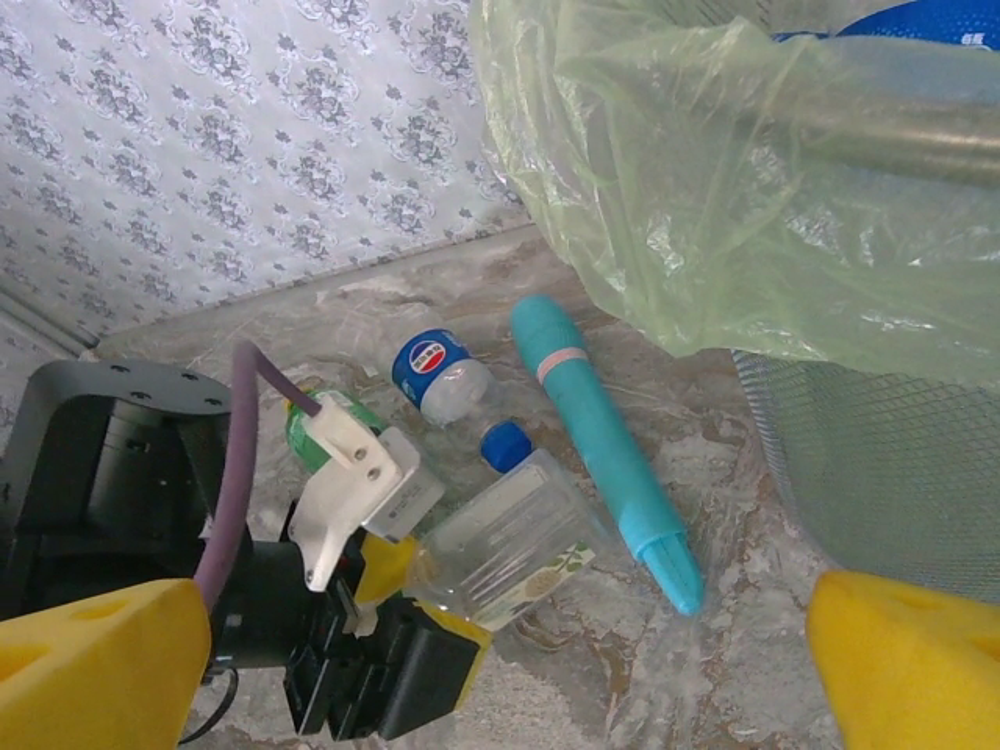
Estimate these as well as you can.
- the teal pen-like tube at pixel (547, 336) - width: 3 centimeters.
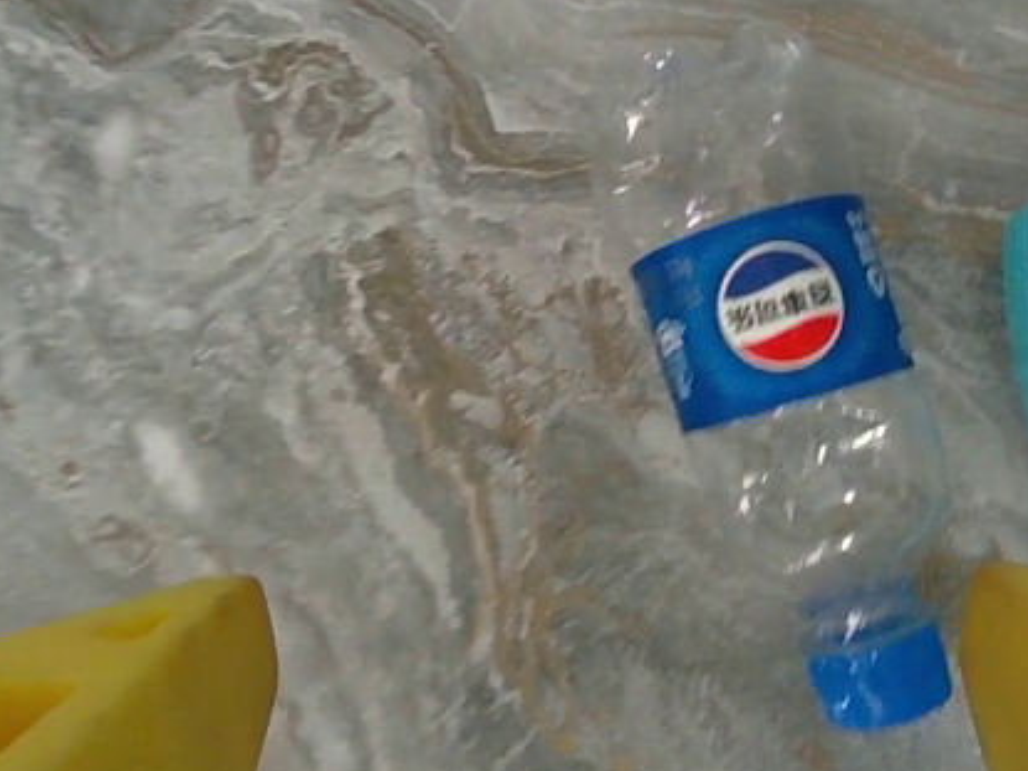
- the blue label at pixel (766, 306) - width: 5 centimeters.
